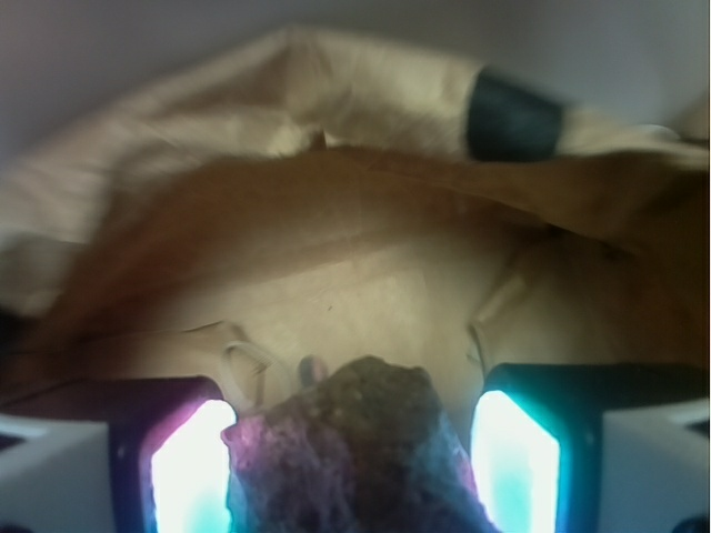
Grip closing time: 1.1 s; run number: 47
Which one is less deep in the scene, the paper bag located at (333, 144) or pixel (401, 334)?
Answer: the paper bag located at (333, 144)
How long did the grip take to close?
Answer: The grip took 1.1 s to close.
How far off is pixel (158, 117) from whoever took this picture?
Answer: I'd estimate 7.3 centimeters.
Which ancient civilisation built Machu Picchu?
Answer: The Inca
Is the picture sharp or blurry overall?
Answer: Fairly blurry
How far does the camera sit from pixel (372, 231)?
Answer: That's 16.6 centimeters.
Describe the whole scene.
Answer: The camera looks into an open, tan, paper-like container with creased sides and a dark patch on its rim. A lumpy, dark greyish-brown object is between the two gripper fingers at the bottom of the view. Bright bluish-white lights glow on the fingers, with pink tints nearby.
Quick check: how far is pixel (401, 334) from pixel (409, 283)?
Answer: ~2.3 centimeters
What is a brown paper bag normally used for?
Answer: Carrying or holding items
